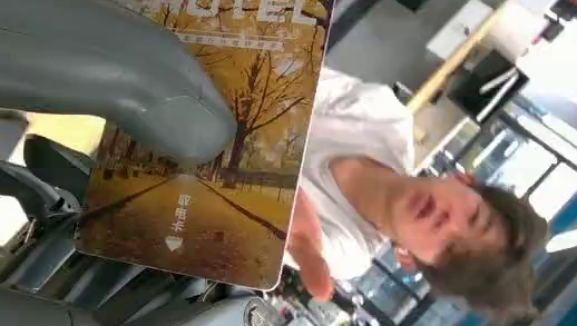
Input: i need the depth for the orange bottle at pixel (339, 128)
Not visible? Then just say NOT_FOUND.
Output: NOT_FOUND
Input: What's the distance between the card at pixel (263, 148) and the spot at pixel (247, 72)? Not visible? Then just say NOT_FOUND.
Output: about 0.02 m
